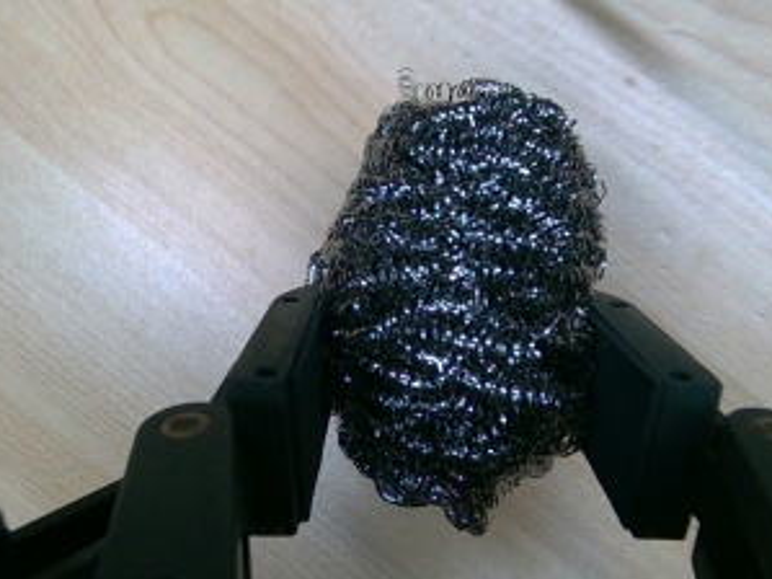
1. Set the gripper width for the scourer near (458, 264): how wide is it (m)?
0.037 meters.
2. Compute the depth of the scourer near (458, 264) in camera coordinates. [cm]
7.2 centimeters.
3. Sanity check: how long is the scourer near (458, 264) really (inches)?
2.3 inches.
